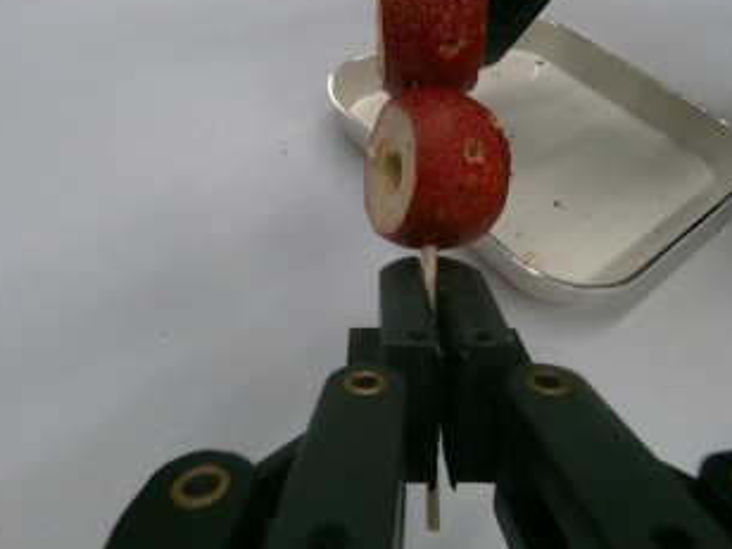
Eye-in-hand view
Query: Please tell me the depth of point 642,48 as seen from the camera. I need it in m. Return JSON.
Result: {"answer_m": 0.311}
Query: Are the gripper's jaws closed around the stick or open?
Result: Closed around the stick
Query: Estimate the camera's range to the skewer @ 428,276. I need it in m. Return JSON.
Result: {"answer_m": 0.094}
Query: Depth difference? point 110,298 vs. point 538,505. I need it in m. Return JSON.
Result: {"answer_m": 0.100}
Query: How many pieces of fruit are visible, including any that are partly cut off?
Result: Two pieces
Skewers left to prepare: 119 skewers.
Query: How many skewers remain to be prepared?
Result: There are 119 skewers left to prepare.
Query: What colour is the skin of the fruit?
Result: The skin of the fruit is red.
